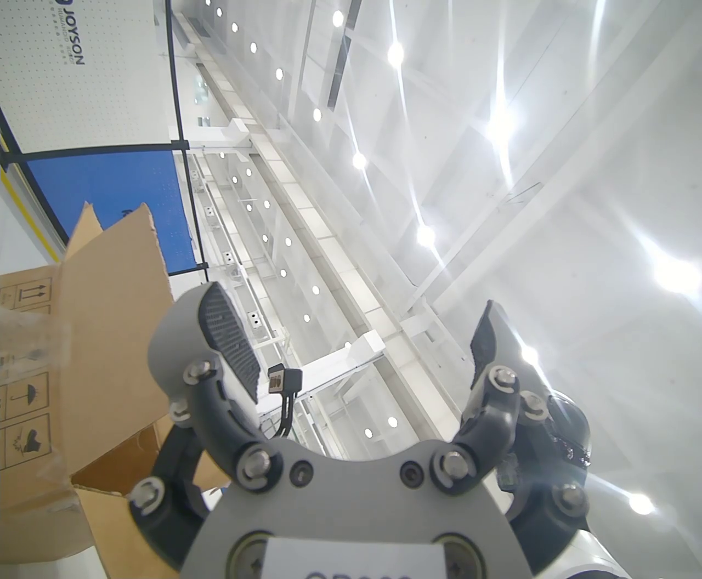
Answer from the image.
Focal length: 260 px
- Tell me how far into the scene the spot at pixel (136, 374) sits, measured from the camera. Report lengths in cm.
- 20.3 cm
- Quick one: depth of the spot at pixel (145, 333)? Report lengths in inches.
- 8.5 in
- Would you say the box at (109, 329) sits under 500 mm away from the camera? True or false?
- true
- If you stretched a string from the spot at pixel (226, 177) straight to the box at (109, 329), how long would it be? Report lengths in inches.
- 326.7 in
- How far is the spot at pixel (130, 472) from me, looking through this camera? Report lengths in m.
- 0.385 m
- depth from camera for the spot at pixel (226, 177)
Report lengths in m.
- 7.112 m
